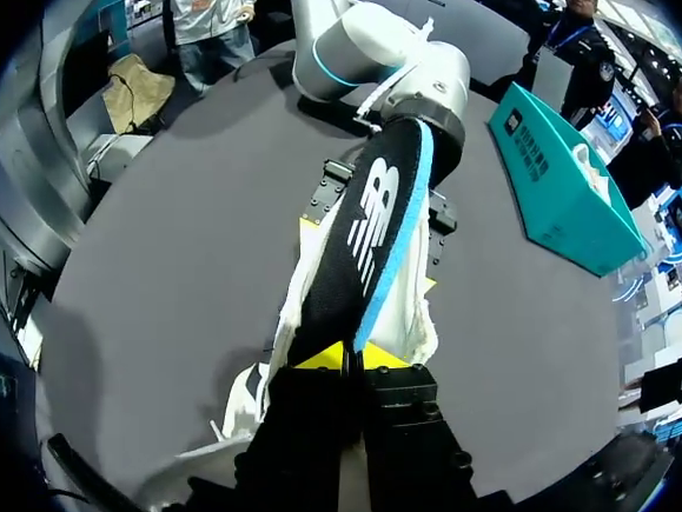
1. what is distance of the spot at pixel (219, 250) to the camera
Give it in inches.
8.9 inches.
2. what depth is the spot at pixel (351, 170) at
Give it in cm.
21.6 centimeters.
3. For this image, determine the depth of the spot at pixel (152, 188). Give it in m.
0.245 meters.
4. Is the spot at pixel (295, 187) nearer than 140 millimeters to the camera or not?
No.
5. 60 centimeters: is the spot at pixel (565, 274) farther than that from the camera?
No.
